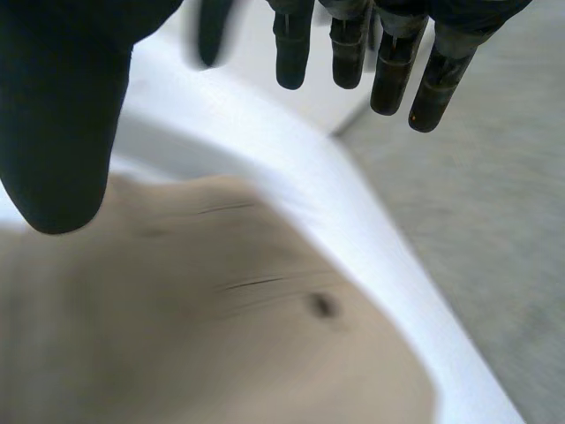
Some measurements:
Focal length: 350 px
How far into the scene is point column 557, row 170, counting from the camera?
I'd estimate 22.9 in.
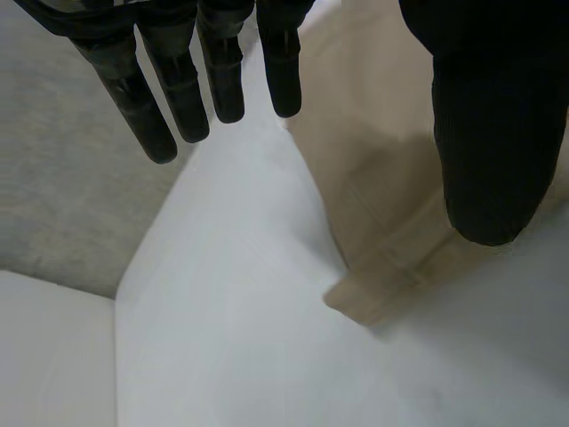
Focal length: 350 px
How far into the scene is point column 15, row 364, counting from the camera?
I'd estimate 16.4 in.
